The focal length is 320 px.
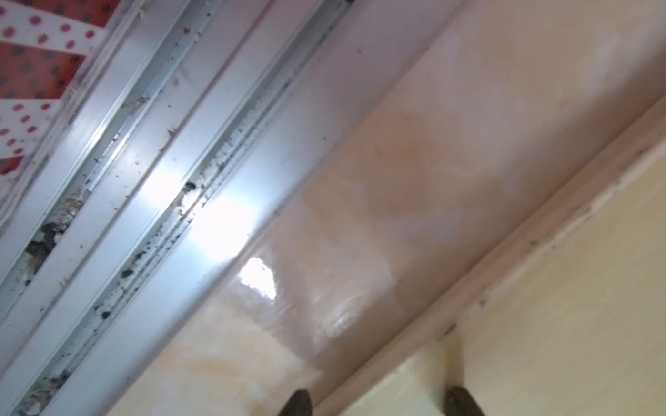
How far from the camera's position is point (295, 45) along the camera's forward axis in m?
0.099

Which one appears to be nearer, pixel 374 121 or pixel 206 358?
pixel 374 121

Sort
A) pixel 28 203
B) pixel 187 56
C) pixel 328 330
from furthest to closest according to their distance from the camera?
pixel 28 203
pixel 187 56
pixel 328 330

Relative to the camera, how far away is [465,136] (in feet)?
0.274

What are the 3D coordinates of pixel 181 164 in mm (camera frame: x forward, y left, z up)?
(113, 48, 13)

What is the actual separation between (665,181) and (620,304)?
3.5 centimetres

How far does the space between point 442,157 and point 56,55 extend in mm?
128

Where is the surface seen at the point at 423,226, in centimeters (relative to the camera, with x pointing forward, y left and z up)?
(9.1, -2.7, -0.5)

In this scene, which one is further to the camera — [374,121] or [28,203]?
[28,203]

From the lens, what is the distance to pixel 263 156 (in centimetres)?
10.4

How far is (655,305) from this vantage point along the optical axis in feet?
0.272

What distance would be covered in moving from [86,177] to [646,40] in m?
0.195

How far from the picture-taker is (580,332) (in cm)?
8.7

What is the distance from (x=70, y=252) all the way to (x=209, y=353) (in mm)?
87

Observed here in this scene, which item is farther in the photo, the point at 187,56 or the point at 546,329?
the point at 187,56

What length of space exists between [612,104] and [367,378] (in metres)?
0.102

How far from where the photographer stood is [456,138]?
84mm

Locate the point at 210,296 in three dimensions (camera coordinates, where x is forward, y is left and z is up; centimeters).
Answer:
(10.2, 3.6, -2.5)

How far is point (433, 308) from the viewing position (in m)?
0.095

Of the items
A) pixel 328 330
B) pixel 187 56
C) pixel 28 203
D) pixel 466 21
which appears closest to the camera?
pixel 466 21

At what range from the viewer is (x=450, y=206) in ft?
0.291

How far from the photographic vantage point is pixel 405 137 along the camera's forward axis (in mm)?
85

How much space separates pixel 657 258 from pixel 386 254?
0.078 m
